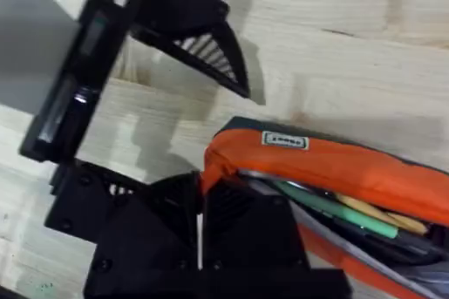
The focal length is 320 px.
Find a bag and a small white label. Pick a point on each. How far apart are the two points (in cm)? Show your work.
Bag: pixel (321, 160), depth ≈ 22.9 cm
Small white label: pixel (275, 139), depth ≈ 24.8 cm
Gap across the image ≈ 3.3 cm
Depth gap = 24.8 - 22.9 = 1.9 cm
Straight-line distance = √(gap across the image² + depth gap²) = √(3.3² + 1.9²) = 3.8 cm
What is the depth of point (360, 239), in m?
0.26
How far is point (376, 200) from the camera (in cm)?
21.1
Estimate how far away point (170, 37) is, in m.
0.21
